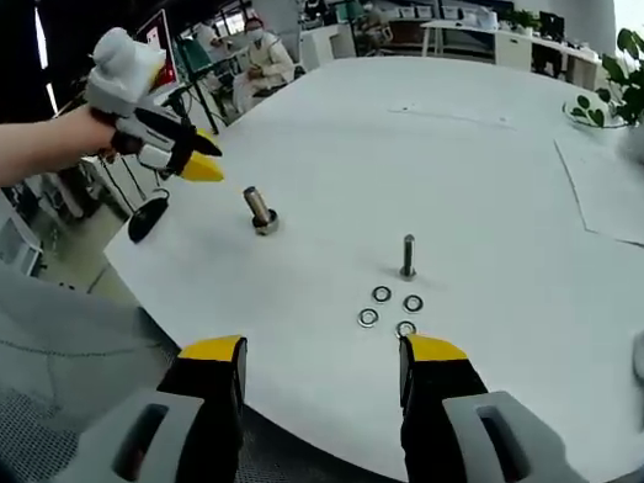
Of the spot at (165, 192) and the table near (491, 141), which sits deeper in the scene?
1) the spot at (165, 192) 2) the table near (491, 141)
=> 1
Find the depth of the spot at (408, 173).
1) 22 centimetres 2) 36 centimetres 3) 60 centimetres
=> 2
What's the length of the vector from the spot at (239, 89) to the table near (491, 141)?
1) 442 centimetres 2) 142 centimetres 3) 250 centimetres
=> 3
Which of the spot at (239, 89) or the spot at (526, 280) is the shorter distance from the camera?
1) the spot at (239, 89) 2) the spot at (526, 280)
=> 2
